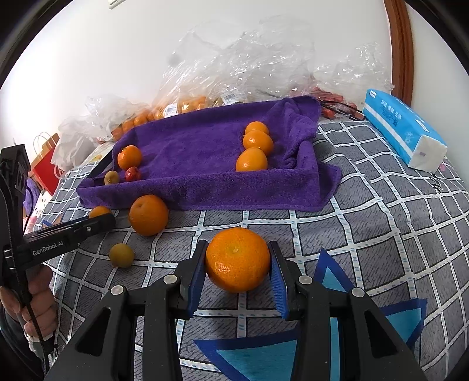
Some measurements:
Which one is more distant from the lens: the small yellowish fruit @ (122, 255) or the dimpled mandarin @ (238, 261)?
The small yellowish fruit is the more distant one.
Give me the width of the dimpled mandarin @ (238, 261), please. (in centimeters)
Looks like 3.8 centimeters.
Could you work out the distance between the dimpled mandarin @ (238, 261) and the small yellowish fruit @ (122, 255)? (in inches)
I'd say 4.5 inches.
